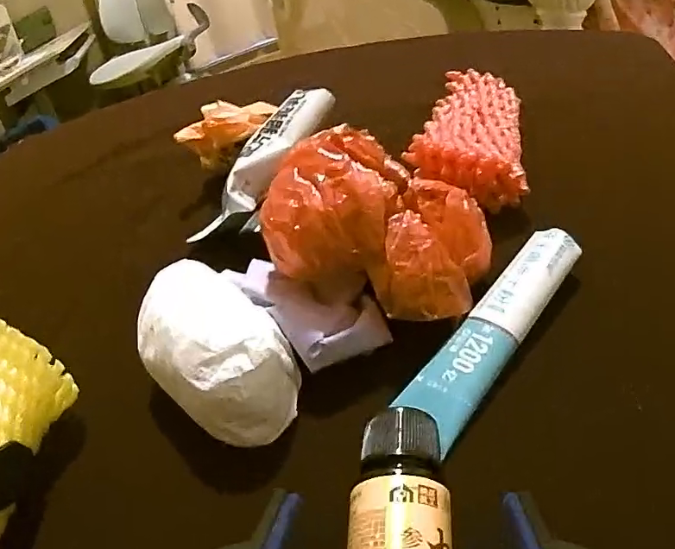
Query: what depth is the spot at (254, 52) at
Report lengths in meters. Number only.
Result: 2.738
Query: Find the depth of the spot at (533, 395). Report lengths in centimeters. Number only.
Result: 14.0
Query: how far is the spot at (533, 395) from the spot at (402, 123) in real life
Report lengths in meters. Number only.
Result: 0.195
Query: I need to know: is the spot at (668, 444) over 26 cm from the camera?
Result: No
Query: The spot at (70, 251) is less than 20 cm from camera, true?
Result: No
